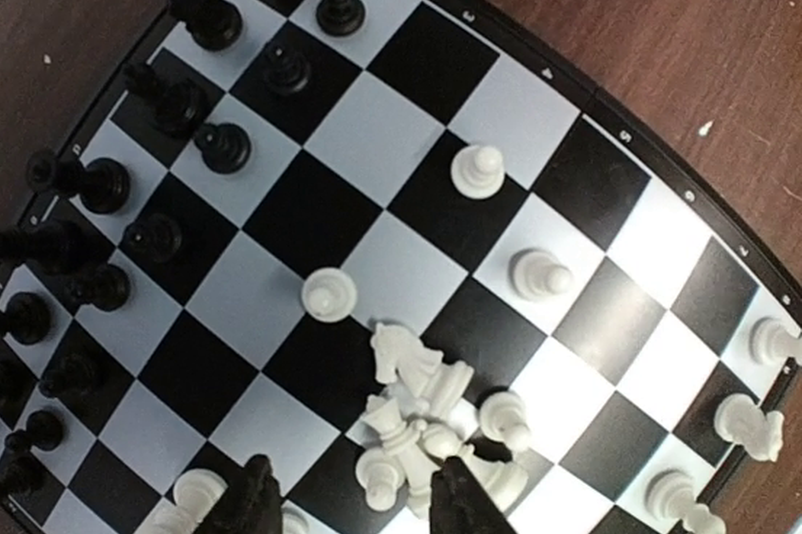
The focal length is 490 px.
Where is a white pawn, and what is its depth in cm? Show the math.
Pixel: (477, 169)
Endpoints: (478, 145), (478, 198)
Size in the image = 198 - 145 = 53 px
Physical size ≈ 1.5 cm
Depth = focal length * physical size / size in the image = 490 * 1.5 / 53 = 13.9 cm
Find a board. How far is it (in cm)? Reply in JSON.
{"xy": [225, 375], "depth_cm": 14.7}
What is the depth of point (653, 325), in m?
0.14
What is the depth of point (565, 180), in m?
0.14
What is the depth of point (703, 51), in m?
0.16
